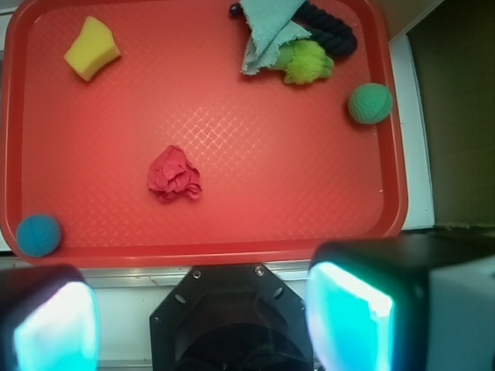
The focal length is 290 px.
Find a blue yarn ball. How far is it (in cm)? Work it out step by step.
Pixel: (39, 235)
Edges: (16, 236), (61, 236)
Apparent size = 61 − 16 = 45 px
True size ≈ 4.0 cm
Depth = focal length × true size / apparent size = 290 × 4.0 / 45 = 25.8 cm
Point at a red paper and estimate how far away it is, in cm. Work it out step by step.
Pixel: (172, 174)
Edges: (155, 159), (195, 199)
Apparent size = √((195 − 155)² + (199 − 159)²) = 57 px
True size ≈ 5.3 cm
Depth = focal length × true size / apparent size = 290 × 5.3 / 57 = 27.0 cm
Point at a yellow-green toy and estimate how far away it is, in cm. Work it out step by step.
Pixel: (306, 61)
Edges: (302, 40), (302, 84)
Apparent size = 84 − 40 = 44 px
True size ≈ 4.2 cm
Depth = focal length × true size / apparent size = 290 × 4.2 / 44 = 27.7 cm
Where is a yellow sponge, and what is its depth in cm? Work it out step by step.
Pixel: (91, 48)
Edges: (68, 64), (111, 30)
Apparent size = √((111 − 68)² + (64 − 30)²) = 55 px
True size ≈ 5.3 cm
Depth = focal length × true size / apparent size = 290 × 5.3 / 55 = 27.9 cm
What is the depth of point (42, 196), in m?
0.29
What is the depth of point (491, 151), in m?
0.23
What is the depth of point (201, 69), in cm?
30.4
